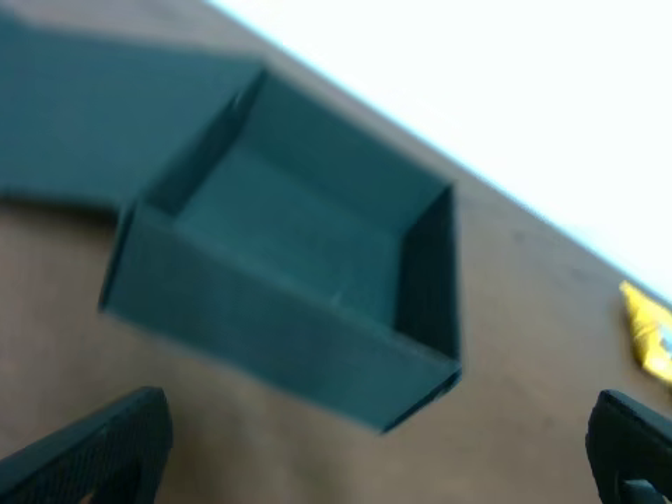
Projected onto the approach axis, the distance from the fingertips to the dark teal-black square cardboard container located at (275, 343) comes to 12.6cm.
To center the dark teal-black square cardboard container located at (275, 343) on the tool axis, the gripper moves 5.4cm to the left and 7.8cm down.
